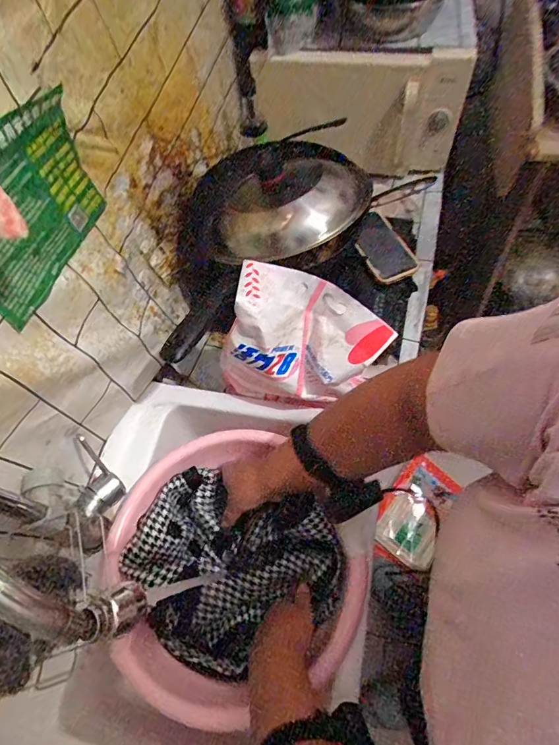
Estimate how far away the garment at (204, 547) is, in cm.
55.2
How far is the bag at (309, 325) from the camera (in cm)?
59.0
